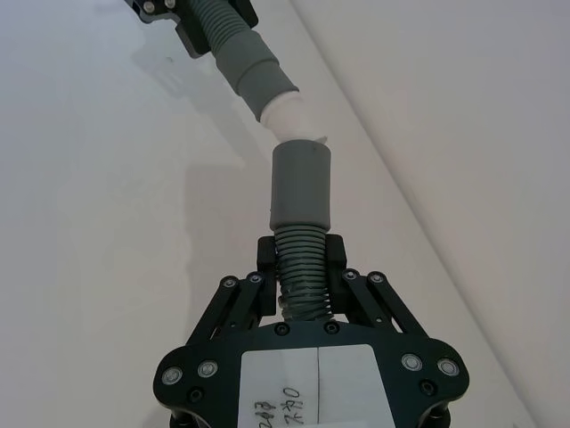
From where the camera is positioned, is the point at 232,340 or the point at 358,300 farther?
the point at 358,300

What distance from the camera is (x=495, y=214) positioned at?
13.53 inches

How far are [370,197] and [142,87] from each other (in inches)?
9.01

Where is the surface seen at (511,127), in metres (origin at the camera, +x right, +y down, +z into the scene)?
(0.202, -0.078, 0.311)

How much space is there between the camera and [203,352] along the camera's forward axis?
106 mm

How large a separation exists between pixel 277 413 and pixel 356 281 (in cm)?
6.2

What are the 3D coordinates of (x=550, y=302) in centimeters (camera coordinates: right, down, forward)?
(24.7, 8.3, 32.4)

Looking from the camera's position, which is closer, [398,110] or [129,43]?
[129,43]

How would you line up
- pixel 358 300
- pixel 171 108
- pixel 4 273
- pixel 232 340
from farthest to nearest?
pixel 171 108 > pixel 4 273 > pixel 358 300 > pixel 232 340

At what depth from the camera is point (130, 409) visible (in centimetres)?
20.5

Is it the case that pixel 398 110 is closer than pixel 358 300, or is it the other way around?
pixel 358 300

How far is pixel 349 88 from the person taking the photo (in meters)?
0.404

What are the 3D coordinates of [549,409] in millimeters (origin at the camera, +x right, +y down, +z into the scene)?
(246, 183, 326)

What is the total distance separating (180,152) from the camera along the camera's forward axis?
0.286 m

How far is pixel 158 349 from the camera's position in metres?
0.224

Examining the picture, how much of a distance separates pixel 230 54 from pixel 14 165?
0.184 meters

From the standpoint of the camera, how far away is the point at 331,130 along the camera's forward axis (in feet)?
1.190

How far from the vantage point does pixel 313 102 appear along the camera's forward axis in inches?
14.53

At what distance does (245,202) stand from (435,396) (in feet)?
0.718

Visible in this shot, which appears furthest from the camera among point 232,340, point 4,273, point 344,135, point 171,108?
point 344,135

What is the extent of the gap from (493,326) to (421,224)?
12.1 cm

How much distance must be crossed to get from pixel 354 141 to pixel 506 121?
13.9cm

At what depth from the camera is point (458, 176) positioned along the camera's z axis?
0.363 metres
